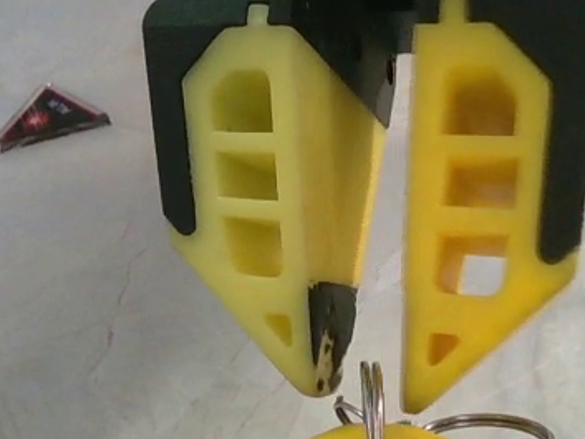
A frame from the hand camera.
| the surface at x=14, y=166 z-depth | 411 millimeters. |
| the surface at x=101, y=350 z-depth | 302 millimeters. |
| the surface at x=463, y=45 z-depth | 88 millimeters. |
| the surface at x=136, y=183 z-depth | 386 millimeters. |
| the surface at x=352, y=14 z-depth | 125 millimeters. |
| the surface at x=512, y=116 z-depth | 92 millimeters. |
